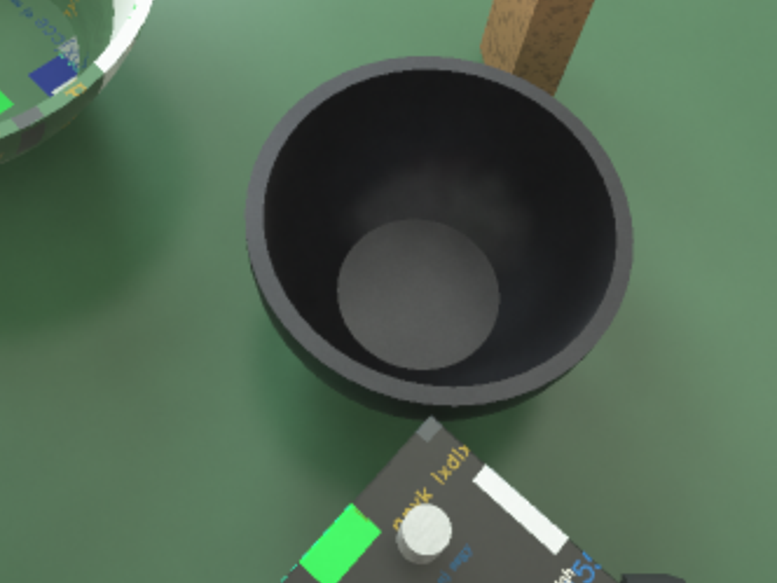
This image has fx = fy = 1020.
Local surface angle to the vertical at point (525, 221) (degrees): 35
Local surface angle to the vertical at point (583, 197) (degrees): 8
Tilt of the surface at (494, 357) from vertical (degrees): 42
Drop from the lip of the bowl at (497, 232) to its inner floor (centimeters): 4
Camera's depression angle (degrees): 66
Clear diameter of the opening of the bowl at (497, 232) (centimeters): 7
